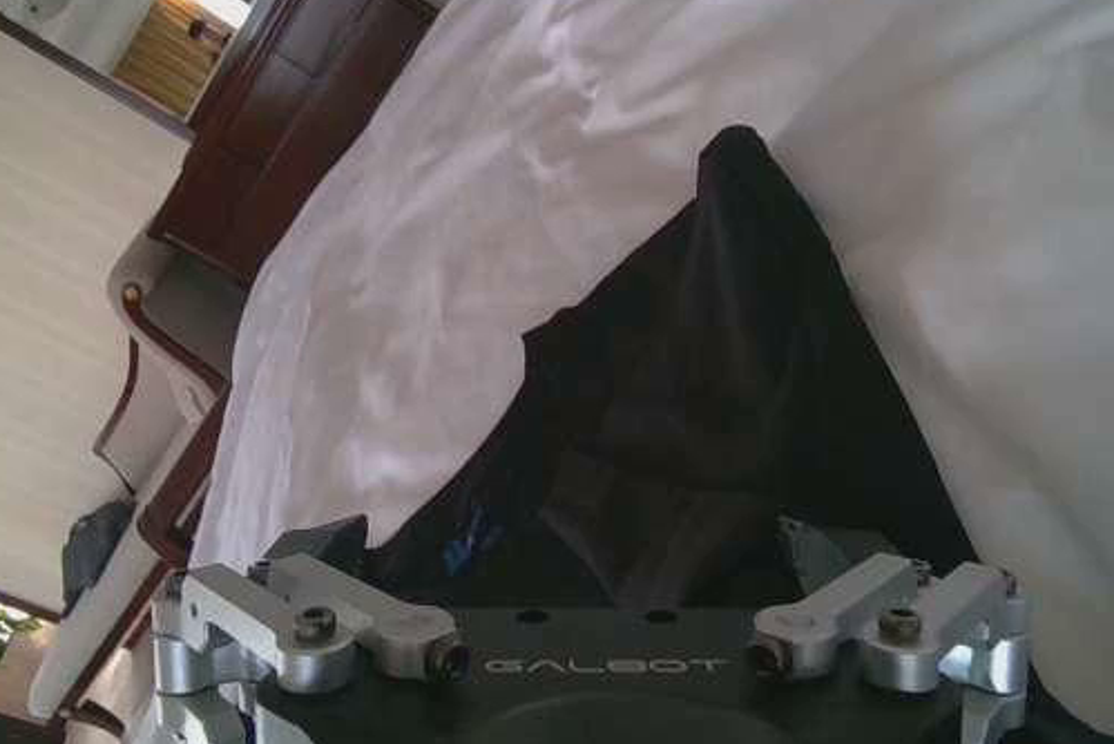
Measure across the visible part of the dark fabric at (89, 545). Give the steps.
Real size ≈ 41.7 cm
Edges: (63, 594), (113, 502)
Size in pixels = √((113 − 63)² + (594 − 502)²) = 105 px
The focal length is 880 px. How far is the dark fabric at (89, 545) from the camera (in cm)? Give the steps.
Depth = focal length × real size ÷ size in pixels = 880 × 41.7 ÷ 105 = 349.5 cm
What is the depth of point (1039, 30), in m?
0.278
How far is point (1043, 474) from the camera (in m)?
0.205
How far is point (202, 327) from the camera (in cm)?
296.3
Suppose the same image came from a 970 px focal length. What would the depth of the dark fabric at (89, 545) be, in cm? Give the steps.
Depth = focal length × real size ÷ size in pixels = 970 × 41.7 ÷ 105 = 385.2 cm
